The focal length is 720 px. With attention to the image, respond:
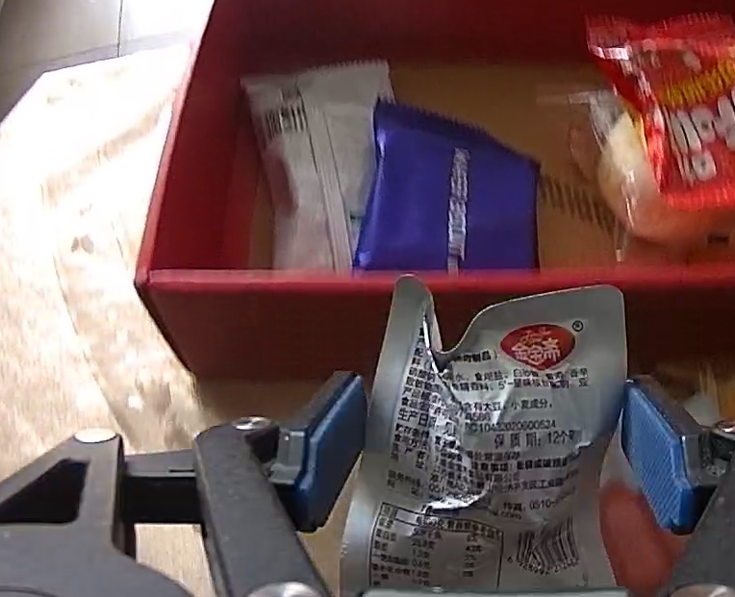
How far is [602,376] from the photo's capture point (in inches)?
5.53

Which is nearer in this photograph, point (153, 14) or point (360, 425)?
point (360, 425)

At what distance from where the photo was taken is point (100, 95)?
33.9 cm

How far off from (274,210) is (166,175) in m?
0.064

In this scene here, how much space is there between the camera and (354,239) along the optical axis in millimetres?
266

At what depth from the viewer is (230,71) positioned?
30.0cm

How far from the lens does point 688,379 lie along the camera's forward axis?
9.55 inches

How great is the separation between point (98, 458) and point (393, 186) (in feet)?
0.645

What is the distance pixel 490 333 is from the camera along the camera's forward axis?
144mm

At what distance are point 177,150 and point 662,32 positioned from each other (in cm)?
20.2

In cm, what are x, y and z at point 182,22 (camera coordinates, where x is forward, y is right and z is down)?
(79.1, -23.0, -31.9)

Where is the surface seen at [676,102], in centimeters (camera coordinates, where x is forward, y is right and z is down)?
(25.7, 12.1, -7.7)

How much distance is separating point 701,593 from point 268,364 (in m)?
0.201

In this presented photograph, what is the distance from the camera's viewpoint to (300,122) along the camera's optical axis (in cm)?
29.5

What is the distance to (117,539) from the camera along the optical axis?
3.09 inches

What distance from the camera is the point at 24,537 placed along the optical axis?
0.071 m

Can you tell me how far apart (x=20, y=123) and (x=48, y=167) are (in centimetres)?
4.0

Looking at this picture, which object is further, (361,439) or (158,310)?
(158,310)

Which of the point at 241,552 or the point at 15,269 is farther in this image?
the point at 15,269

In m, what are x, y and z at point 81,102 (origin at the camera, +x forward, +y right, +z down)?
(0.337, -0.150, -0.095)

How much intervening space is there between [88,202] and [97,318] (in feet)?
0.198

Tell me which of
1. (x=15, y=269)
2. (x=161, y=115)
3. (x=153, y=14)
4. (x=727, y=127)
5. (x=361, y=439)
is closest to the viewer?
(x=361, y=439)

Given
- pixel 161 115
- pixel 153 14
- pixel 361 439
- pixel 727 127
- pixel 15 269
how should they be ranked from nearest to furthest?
pixel 361 439 < pixel 727 127 < pixel 15 269 < pixel 161 115 < pixel 153 14
